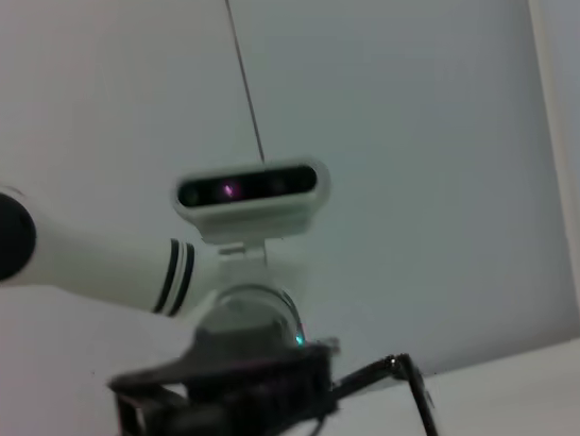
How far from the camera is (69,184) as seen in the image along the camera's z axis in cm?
70.1

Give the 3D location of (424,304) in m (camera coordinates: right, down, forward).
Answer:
(0.167, 0.108, 0.796)

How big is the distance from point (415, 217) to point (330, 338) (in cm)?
18.0

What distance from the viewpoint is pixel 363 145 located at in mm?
748

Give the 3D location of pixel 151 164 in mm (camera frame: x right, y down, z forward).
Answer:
(-152, -59, 711)

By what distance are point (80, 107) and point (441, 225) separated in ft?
1.429

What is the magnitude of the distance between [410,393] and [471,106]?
13.76 inches

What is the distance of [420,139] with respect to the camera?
760 mm

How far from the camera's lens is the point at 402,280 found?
2.577ft

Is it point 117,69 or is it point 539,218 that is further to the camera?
point 539,218

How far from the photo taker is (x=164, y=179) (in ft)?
2.348

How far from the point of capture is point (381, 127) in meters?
0.748

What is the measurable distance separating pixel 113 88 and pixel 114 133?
4.7 centimetres

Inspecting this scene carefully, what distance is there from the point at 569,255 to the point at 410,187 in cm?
23.6

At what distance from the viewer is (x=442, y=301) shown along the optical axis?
31.51 inches

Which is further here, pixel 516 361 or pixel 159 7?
pixel 516 361

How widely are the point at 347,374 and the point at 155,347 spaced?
0.769 ft

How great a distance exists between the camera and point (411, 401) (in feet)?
2.450

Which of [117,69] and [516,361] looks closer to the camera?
[117,69]

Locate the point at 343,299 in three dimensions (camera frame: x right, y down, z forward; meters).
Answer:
(0.065, 0.099, 0.776)

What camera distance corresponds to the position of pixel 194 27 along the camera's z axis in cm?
69.5
